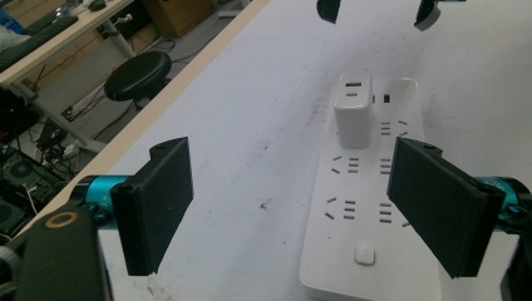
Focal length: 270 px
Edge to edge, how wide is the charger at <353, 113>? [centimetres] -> approximately 2.7 centimetres
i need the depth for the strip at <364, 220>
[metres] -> approximately 0.198 metres
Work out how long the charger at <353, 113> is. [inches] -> approximately 2.5 inches
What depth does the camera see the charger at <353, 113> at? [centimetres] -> approximately 21.2 centimetres
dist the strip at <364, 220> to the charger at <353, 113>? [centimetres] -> approximately 8.1 centimetres
